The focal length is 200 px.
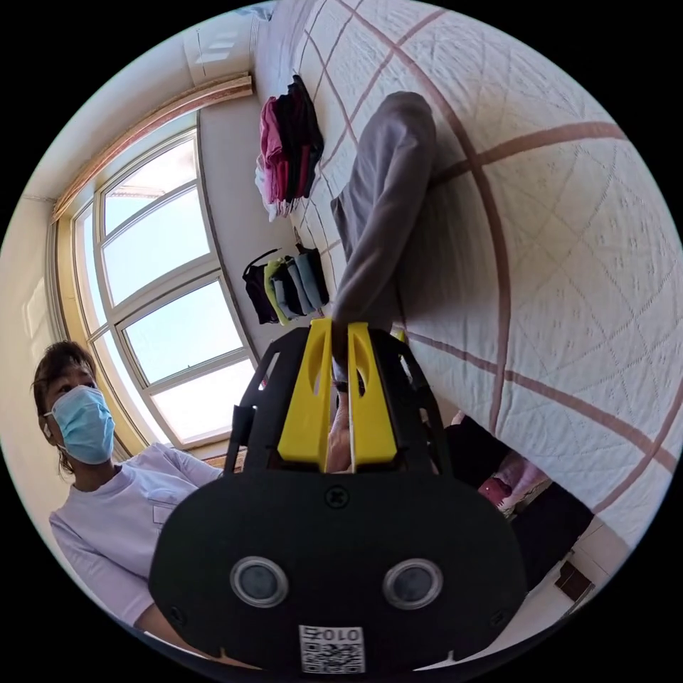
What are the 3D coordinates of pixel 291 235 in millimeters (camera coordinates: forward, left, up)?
(1072, 311, 685)

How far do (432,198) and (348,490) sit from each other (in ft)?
0.795

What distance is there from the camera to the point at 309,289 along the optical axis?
2.625 ft

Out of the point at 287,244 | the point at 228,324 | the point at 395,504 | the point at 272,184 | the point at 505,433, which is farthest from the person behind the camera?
the point at 228,324

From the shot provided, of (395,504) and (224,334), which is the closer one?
(395,504)

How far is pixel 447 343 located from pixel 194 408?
6.855ft

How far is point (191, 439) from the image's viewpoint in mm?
1580

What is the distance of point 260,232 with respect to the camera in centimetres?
105.7

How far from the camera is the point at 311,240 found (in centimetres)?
74.4

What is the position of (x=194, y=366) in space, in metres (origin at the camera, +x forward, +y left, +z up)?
(1.398, 1.245, -0.156)

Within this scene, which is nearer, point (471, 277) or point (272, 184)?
point (471, 277)

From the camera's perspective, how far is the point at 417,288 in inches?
9.75

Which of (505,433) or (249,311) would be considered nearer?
(505,433)

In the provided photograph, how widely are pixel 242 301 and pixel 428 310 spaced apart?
4.109ft

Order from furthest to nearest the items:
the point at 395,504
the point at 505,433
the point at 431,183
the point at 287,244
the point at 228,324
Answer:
the point at 228,324 → the point at 287,244 → the point at 505,433 → the point at 431,183 → the point at 395,504

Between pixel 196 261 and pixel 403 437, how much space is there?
162.0 centimetres

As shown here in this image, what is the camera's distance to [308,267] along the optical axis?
76.8 cm

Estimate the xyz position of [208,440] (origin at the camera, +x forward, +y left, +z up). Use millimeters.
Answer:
(1618, 1355, -935)

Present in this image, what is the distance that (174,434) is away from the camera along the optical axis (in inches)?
57.71

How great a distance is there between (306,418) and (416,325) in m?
0.257

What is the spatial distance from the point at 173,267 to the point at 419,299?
1.688 meters

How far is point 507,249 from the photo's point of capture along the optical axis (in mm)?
115

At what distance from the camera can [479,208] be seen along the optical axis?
0.393ft
